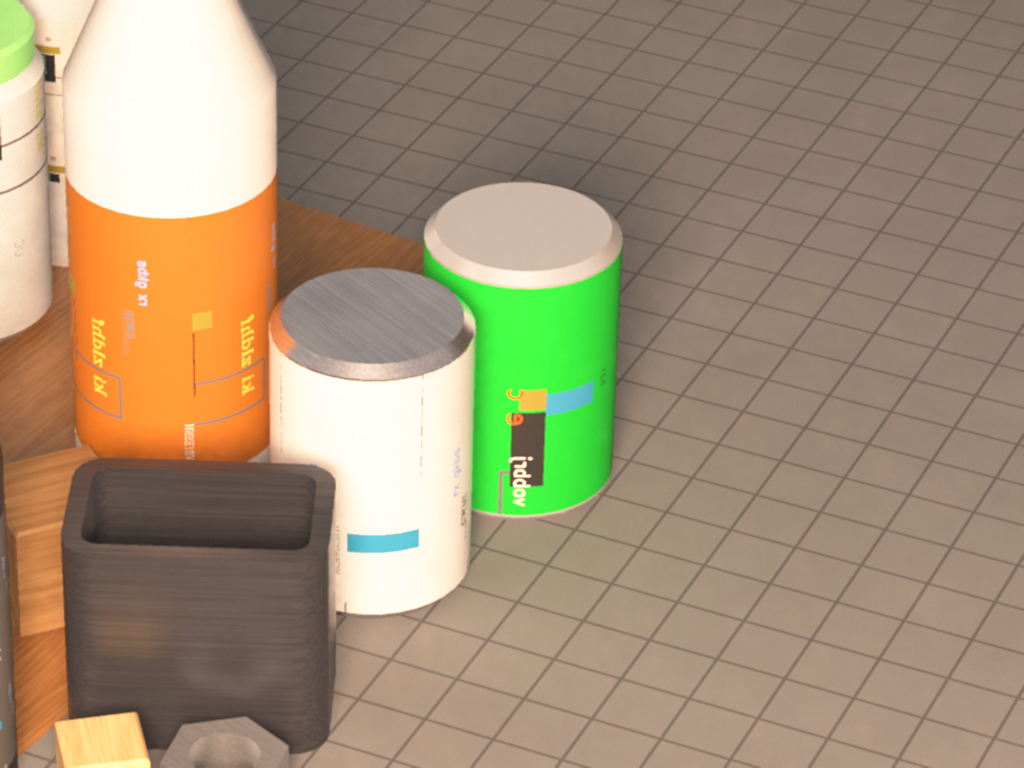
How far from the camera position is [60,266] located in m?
1.685

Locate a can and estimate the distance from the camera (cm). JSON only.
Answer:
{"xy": [535, 340], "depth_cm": 148.8}

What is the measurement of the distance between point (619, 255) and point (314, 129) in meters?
0.324

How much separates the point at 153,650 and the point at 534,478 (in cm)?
19.6

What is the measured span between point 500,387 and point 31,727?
219mm

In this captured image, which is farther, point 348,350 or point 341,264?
point 341,264

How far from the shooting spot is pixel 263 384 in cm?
148.4

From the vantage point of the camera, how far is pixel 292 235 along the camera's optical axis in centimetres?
171.1

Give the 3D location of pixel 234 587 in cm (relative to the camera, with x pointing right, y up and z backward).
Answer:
(-9.4, -6.9, -137.2)

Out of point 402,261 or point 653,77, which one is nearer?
point 402,261

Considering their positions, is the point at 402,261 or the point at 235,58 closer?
the point at 235,58

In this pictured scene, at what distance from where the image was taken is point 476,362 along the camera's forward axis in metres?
1.498

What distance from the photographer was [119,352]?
1.458 metres

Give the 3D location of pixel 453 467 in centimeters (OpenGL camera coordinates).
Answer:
(-2.1, -3.0, -145.8)

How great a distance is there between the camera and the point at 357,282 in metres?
1.467

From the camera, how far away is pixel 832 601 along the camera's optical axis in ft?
4.909

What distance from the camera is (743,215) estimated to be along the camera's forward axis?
1.736 meters

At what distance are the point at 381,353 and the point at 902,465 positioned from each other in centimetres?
25.1
